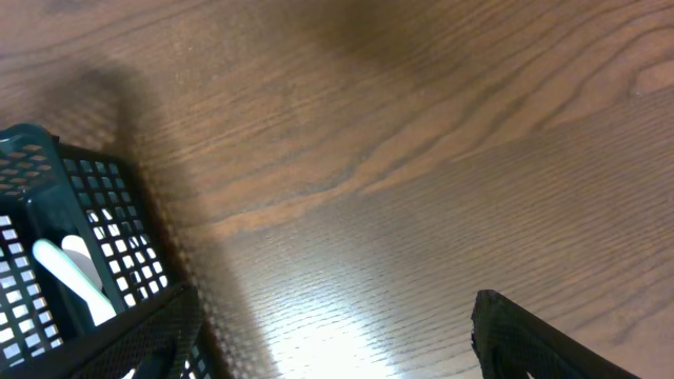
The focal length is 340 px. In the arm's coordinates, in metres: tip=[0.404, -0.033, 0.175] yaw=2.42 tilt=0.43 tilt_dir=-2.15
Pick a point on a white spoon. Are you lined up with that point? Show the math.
White spoon: at (50, 256)
Where the gripper would land: (350, 230)
Gap right in the picture ≈ -0.246 m
Gap up in the picture ≈ -0.022 m
Picture right, in the arm's axes = (cos(yaw), sin(yaw)) = (cos(2.42), sin(2.42)) = (-0.751, 0.661)
Picture up, in the arm's axes = (-sin(yaw), cos(yaw)) = (-0.661, -0.751)
Move = gap right * picture right + gap up * picture up = -0.246 * (-0.751, 0.661) + (-0.022) * (-0.661, -0.751) = (0.199, -0.146) m
New position = tip + move = (0.404, -0.033) + (0.199, -0.146) = (0.603, -0.179) m
Distance to move = sqrt(0.199^2 + (-0.146)^2) = 0.247 m
Lined up (within 0.02 m)? 0.247 >= 0.02, so no
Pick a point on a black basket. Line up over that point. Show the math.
Black basket: at (68, 185)
Where the gripper would land: (350, 230)
Gap right in the picture ≈ -0.169 m
Gap up in the picture ≈ 0.036 m
Picture right, in the arm's axes = (cos(yaw), sin(yaw)) = (cos(2.42), sin(2.42)) = (-0.751, 0.661)
Picture up, in the arm's axes = (-sin(yaw), cos(yaw)) = (-0.661, -0.751)
Move = gap right * picture right + gap up * picture up = -0.169 * (-0.751, 0.661) + 0.036 * (-0.661, -0.751) = (0.103, -0.139) m
New position = tip + move = (0.404, -0.033) + (0.103, -0.139) = (0.507, -0.172) m
Distance to move = sqrt(0.103^2 + (-0.139)^2) = 0.173 m
Already lined up (within 0.02 m)? 0.173 >= 0.02, so no
